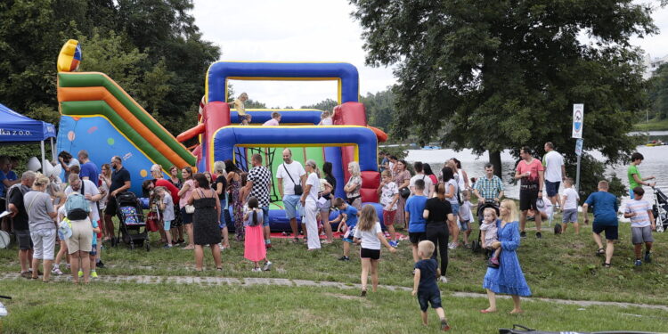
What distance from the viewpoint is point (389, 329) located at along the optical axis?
6379 mm

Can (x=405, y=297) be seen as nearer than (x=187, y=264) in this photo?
Yes

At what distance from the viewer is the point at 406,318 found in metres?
6.89

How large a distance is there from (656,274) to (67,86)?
43.2 ft

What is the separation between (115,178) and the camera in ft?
36.6

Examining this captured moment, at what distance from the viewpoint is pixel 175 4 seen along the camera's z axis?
41.9 meters

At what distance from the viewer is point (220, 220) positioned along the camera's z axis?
11.0 meters

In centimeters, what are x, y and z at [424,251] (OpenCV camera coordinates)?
(96, 90, 668)

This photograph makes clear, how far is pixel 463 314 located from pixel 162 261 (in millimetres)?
5186

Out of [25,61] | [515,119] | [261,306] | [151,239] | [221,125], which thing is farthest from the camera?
[25,61]

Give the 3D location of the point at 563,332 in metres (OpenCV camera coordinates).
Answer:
(2.24, 1.62, 6.14)

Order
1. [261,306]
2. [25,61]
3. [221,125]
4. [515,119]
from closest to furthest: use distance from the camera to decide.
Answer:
[261,306]
[221,125]
[515,119]
[25,61]

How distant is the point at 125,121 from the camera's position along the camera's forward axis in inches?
612

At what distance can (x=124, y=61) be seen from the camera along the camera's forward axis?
29.7m

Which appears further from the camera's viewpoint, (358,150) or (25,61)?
(25,61)

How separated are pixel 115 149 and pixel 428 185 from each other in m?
8.04

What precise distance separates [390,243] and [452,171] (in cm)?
177

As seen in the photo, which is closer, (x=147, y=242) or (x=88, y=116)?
(x=147, y=242)

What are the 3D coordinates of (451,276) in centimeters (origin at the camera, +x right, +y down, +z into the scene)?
(193, 181, 1036)

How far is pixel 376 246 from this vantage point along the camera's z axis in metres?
8.09

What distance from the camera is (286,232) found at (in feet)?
41.5

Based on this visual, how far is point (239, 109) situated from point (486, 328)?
1038 centimetres

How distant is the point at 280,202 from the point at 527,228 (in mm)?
5595
